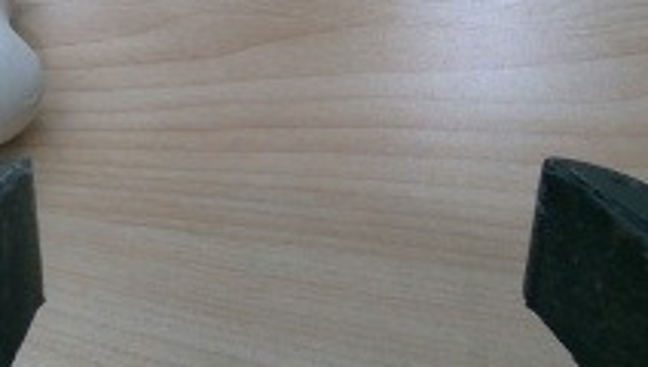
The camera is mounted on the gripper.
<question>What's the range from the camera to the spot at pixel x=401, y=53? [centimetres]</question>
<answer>19 cm</answer>
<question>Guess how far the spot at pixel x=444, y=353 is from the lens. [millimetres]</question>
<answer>133 mm</answer>
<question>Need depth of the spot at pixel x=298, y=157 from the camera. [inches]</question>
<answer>7 in</answer>
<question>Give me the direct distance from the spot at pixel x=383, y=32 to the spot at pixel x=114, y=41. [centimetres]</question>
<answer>8 cm</answer>
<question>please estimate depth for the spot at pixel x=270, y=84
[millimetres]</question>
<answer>185 mm</answer>
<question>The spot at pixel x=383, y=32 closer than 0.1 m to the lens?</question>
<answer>No</answer>
